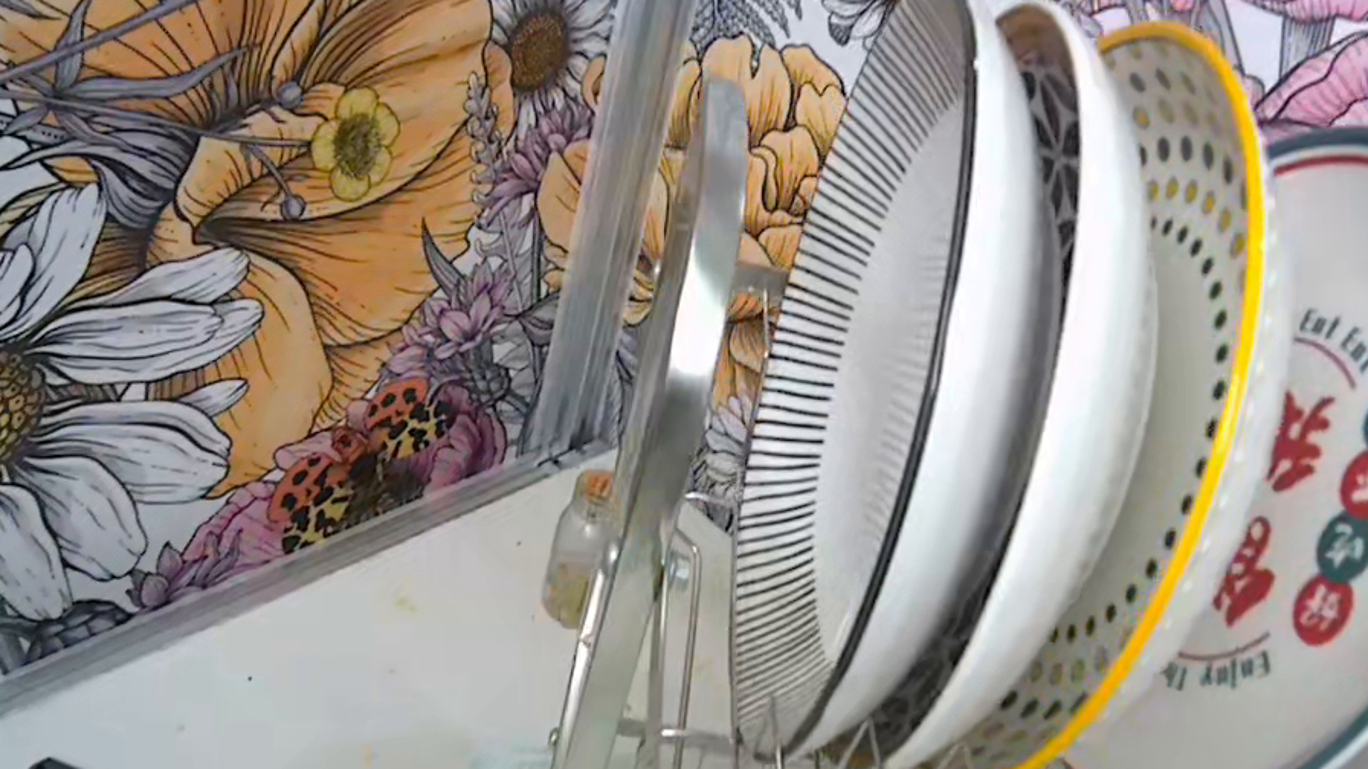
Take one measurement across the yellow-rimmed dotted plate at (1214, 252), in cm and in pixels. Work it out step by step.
True size ≈ 14.4 cm
Opposite edges: (1066, 751), (1226, 64)
Apparent size = √((1226 − 1066)² + (751 − 64)²) = 705 px
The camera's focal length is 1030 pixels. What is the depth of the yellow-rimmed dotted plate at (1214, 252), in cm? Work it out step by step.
Depth = focal length × true size ÷ apparent size = 1030 × 14.4 ÷ 705 = 21.0 cm
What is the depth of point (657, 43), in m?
0.719
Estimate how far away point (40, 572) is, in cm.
55.8
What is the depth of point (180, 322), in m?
0.556
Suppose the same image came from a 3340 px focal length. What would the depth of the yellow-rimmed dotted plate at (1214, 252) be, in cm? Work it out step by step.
Depth = focal length × true size ÷ apparent size = 3340 × 14.4 ÷ 705 = 68.2 cm
